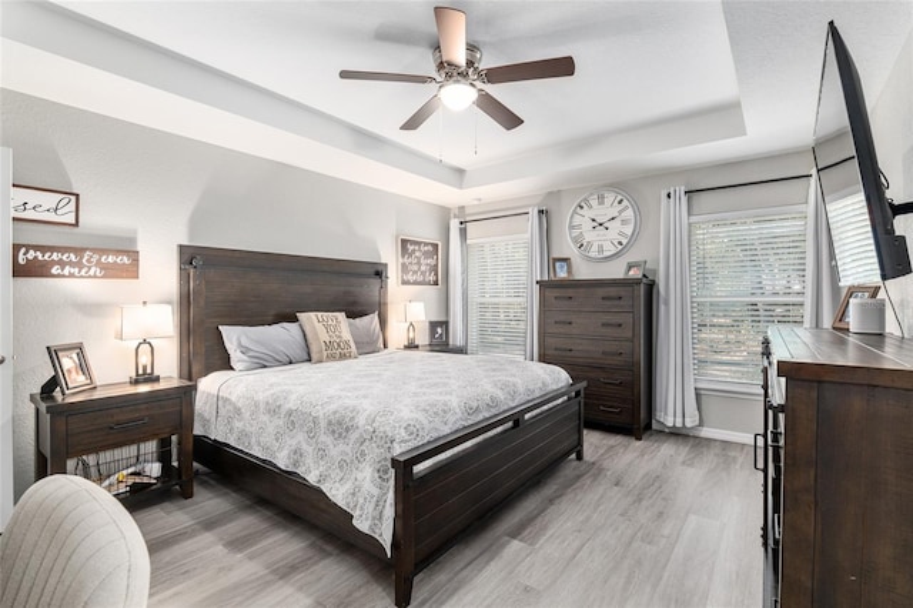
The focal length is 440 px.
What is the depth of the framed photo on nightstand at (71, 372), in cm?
260.2
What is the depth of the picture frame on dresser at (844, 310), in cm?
234.2
